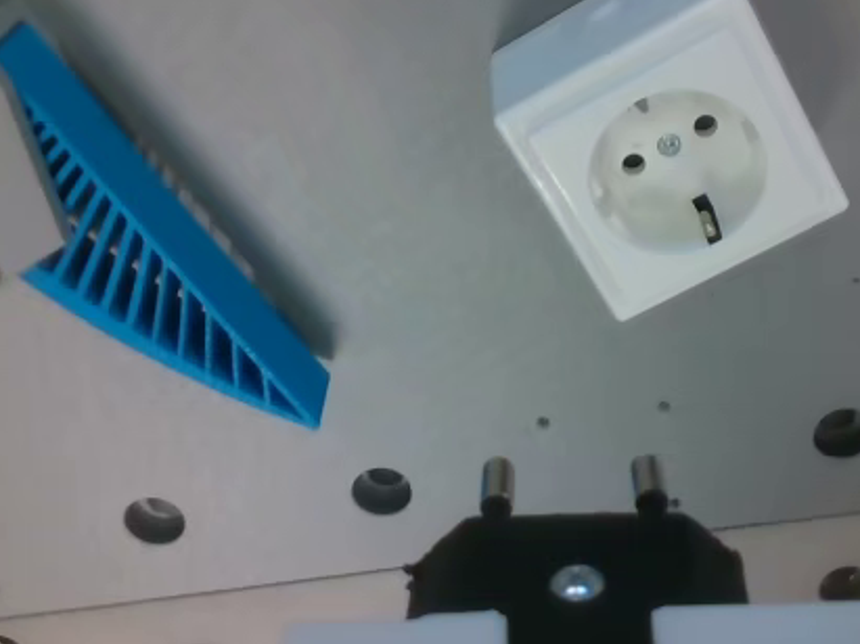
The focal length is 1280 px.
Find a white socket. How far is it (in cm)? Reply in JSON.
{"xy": [649, 111], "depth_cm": 29.0}
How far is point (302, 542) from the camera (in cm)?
39.2
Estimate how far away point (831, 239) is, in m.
0.34
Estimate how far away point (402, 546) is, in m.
0.39
